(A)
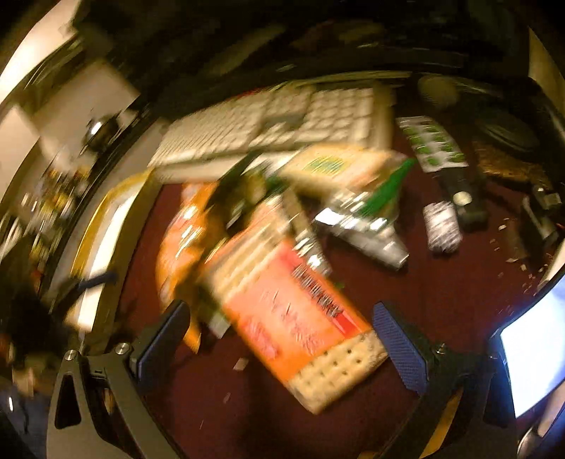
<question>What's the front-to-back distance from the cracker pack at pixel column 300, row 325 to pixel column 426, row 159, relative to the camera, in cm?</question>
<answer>approximately 4.8 centimetres</answer>
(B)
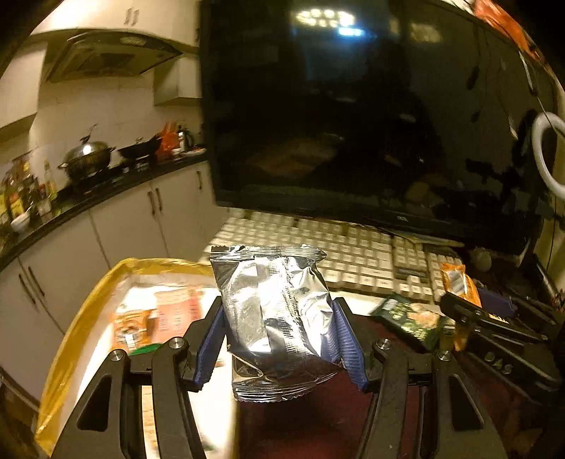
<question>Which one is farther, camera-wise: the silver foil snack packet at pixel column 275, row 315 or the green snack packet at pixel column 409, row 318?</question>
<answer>the green snack packet</answer>
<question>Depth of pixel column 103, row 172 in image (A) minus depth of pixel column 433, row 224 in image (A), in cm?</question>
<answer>approximately 65.6 centimetres</answer>
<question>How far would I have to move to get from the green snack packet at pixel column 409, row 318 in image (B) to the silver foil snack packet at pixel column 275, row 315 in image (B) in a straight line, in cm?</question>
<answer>approximately 20.2 centimetres</answer>
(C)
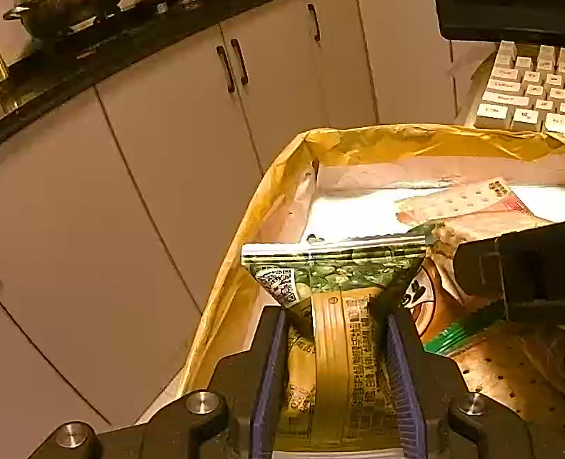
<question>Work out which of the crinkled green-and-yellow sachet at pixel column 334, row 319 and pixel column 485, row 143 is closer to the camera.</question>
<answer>the crinkled green-and-yellow sachet at pixel column 334, row 319</answer>
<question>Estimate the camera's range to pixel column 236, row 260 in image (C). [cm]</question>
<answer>approximately 18.7 centimetres</answer>
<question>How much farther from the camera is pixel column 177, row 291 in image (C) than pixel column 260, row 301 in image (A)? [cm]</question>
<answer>93.6 centimetres</answer>
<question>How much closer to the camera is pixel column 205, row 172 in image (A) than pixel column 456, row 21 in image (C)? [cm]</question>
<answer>6.5 centimetres</answer>
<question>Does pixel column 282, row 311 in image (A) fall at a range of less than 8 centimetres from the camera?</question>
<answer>no</answer>
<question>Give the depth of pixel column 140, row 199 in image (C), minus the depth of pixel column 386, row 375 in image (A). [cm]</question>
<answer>82.9 centimetres</answer>
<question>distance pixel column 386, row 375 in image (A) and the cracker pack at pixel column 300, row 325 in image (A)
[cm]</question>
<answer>approximately 6.2 centimetres</answer>
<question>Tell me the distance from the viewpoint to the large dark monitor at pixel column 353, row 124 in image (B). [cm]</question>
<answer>approximately 27.7 centimetres</answer>
